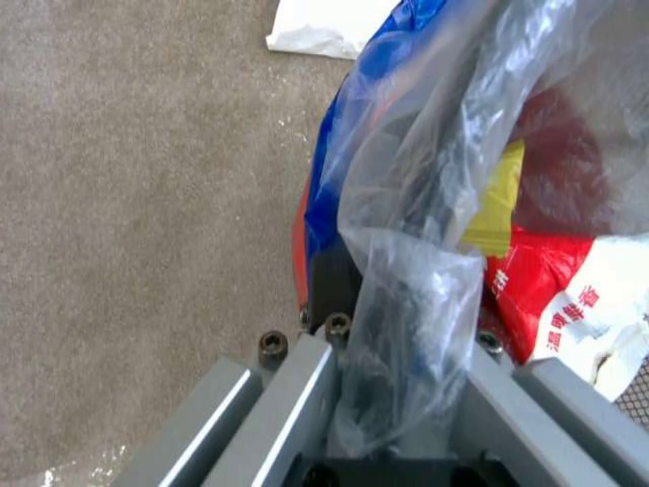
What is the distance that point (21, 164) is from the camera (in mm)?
339

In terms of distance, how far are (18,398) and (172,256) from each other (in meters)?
0.173

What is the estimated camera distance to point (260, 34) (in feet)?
1.374

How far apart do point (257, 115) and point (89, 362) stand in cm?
27.4

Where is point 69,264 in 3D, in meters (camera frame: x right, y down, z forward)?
(-0.265, 0.017, 0.341)

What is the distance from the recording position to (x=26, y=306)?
1.077ft

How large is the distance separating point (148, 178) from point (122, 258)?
0.071 meters

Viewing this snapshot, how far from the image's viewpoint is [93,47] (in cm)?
36.8

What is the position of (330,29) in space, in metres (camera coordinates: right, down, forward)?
(0.009, -0.205, 0.421)

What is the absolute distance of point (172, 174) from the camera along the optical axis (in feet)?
1.230

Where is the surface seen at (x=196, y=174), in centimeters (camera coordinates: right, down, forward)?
(-14.7, -6.0, 38.2)

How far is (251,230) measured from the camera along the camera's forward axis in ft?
1.287

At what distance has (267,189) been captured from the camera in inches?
15.79

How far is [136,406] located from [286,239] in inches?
8.35

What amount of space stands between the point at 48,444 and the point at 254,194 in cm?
28.3

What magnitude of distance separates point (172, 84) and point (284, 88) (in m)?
0.133

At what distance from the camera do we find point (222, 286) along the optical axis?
14.97 inches

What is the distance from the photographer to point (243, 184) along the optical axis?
394 mm
